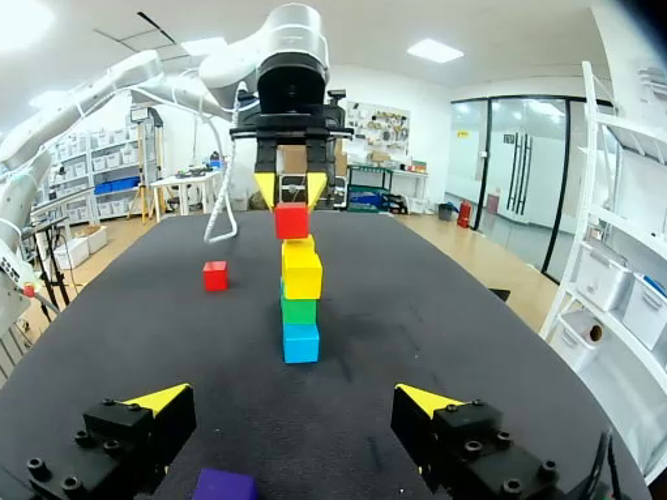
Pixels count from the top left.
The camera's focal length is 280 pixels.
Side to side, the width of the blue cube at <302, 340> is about 31 mm.
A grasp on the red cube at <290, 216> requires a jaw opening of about 30 mm.
